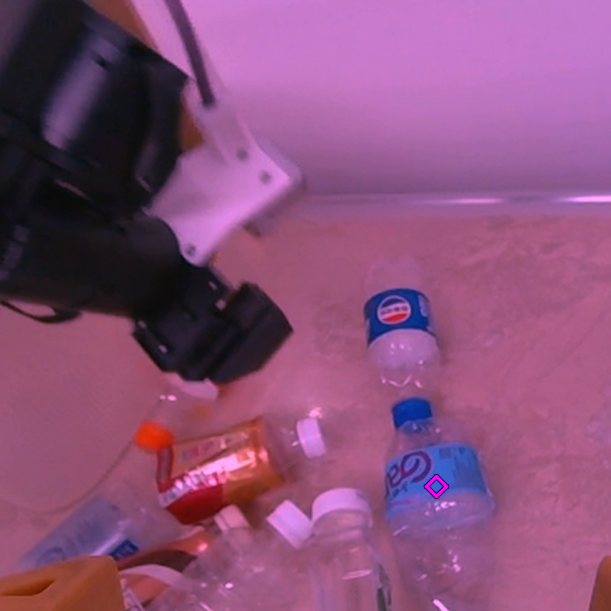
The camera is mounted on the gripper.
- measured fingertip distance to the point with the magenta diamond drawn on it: 337 mm
